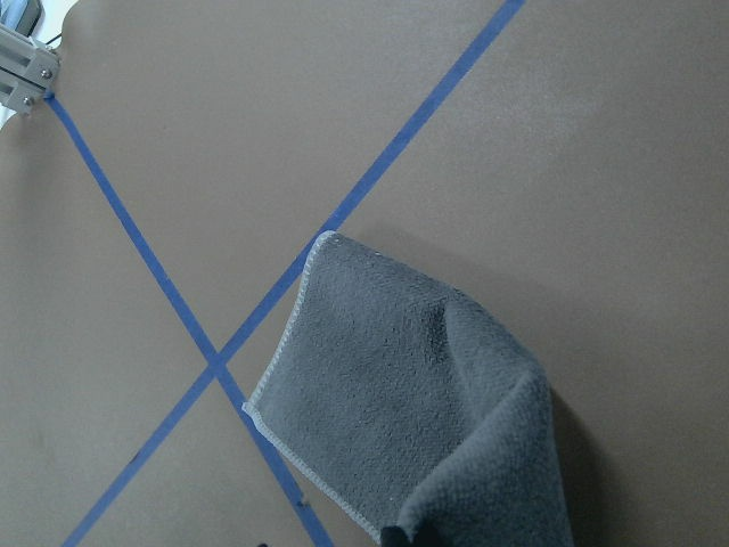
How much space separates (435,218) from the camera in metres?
0.28

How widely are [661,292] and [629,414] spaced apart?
0.05 m

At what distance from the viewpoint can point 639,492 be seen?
0.690ft

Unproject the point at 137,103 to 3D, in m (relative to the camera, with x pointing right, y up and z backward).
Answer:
(-0.191, 0.142, -0.442)

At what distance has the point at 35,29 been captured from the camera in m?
0.79

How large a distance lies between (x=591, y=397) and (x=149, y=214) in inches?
13.11

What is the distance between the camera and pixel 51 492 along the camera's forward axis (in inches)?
15.83

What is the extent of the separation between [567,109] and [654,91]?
3.7cm

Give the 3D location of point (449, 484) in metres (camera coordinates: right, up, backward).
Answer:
(0.027, -0.067, -0.166)

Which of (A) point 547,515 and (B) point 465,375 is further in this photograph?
(B) point 465,375

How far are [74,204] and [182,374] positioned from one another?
0.21m

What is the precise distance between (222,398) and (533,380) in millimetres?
199

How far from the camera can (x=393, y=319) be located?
268 millimetres

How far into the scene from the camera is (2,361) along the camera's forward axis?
18.63 inches

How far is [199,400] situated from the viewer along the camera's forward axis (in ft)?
1.12

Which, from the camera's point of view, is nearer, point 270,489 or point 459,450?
point 459,450

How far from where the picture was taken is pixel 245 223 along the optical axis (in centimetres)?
35.1

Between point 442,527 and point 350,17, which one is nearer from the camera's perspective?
point 442,527

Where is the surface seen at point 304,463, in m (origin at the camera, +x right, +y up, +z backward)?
(-0.033, -0.106, -0.290)

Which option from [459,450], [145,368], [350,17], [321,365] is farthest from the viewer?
[145,368]

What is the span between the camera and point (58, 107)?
50.5 centimetres

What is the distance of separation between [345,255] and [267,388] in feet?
0.30

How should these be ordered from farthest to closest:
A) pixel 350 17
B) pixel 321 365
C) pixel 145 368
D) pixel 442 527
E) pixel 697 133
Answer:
pixel 145 368 > pixel 350 17 > pixel 321 365 > pixel 697 133 > pixel 442 527
